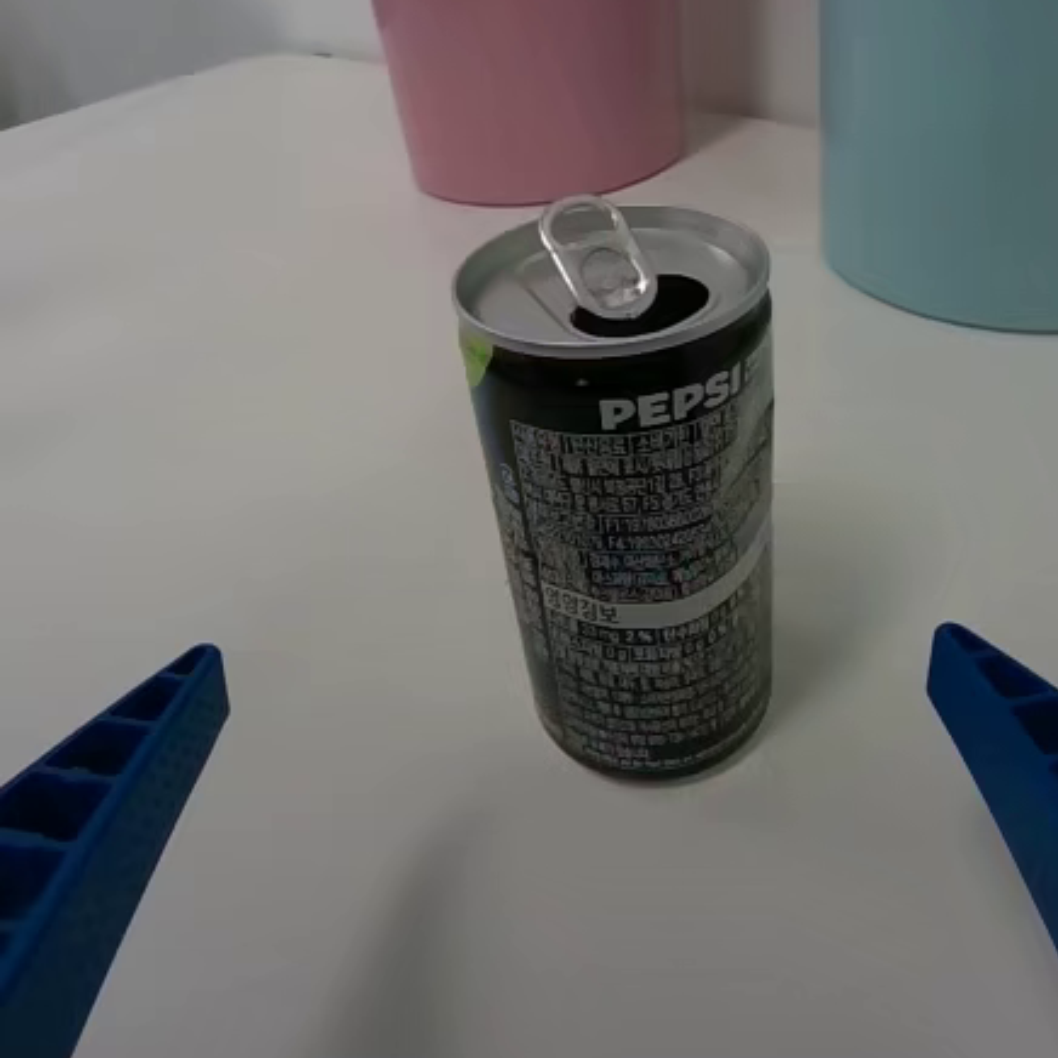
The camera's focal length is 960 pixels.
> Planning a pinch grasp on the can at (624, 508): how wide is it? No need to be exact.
The can at (624, 508): about 5 centimeters.
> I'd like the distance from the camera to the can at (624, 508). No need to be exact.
Roughly 15 centimeters from the viewpoint.
